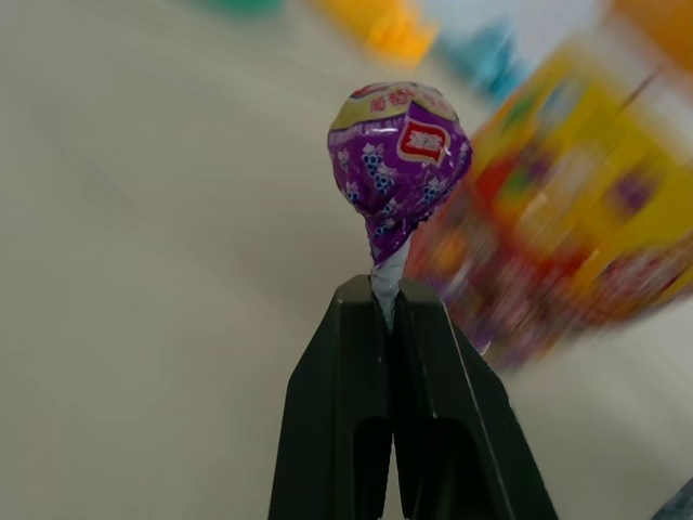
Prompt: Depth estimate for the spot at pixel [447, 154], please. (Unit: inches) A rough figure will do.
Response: 3 inches

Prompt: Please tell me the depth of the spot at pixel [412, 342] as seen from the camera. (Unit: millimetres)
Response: 69 millimetres

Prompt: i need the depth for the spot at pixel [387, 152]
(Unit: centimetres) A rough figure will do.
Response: 7 centimetres

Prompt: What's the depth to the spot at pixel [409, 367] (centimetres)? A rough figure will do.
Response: 7 centimetres

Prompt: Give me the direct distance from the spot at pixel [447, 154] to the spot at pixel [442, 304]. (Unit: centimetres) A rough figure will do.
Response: 3 centimetres

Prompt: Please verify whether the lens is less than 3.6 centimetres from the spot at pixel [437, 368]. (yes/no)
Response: no

